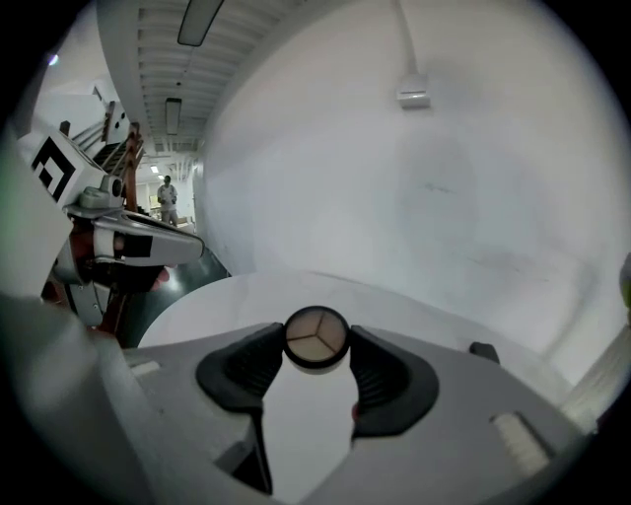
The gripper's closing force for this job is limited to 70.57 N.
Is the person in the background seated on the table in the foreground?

No, the person is standing in the distance.

What's the depth of the compact @ (315, 337) in this frame?

9.7 cm

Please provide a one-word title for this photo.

Gripping

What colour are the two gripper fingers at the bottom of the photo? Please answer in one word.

Black

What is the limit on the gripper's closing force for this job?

The gripper's closing force is limited to 70.57 N.

